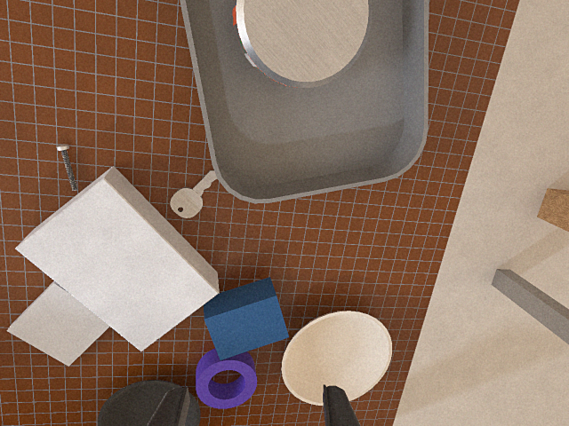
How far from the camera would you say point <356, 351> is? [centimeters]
39.0 centimeters.
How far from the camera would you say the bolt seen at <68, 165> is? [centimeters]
28.1 centimeters.
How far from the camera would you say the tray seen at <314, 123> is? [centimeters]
30.6 centimeters.
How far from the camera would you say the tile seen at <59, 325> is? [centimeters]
31.7 centimeters.
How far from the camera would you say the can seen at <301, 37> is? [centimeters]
25.1 centimeters.
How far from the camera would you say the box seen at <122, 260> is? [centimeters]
28.3 centimeters.
